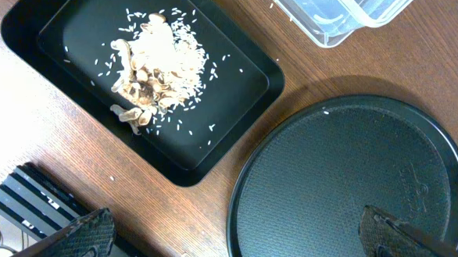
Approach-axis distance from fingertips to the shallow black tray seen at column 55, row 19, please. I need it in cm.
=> 25.9 centimeters
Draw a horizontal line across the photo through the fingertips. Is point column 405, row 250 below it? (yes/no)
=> Yes
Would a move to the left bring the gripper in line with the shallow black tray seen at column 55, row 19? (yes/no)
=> Yes
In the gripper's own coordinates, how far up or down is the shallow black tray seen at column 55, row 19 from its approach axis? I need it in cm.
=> 5.9 centimeters up
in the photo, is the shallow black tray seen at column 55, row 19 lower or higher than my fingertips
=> Higher
